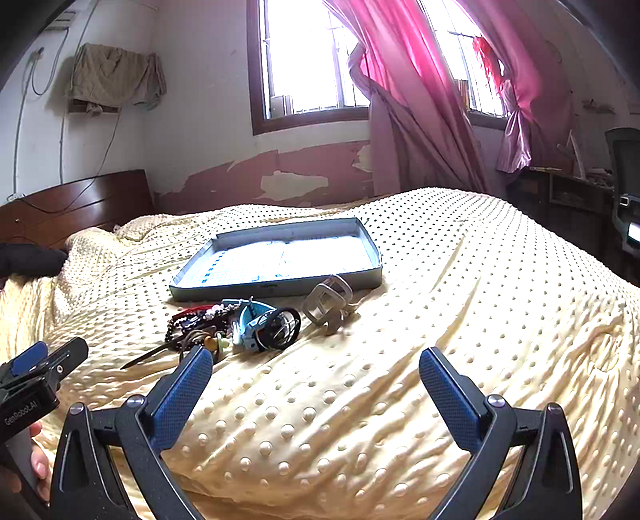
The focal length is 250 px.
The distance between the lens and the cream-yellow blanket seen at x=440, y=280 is 313 millimeters.
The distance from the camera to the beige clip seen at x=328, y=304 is 289 millimeters.
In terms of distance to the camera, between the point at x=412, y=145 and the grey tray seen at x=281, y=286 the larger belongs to the point at x=412, y=145.
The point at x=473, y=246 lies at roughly 361 millimeters from the camera.
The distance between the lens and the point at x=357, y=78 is 963 millimeters.
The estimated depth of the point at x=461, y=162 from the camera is 930 millimeters.
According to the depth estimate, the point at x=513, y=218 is 455 millimeters from the camera.
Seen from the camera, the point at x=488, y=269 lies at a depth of 295 millimeters.
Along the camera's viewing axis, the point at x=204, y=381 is 97 millimeters out.
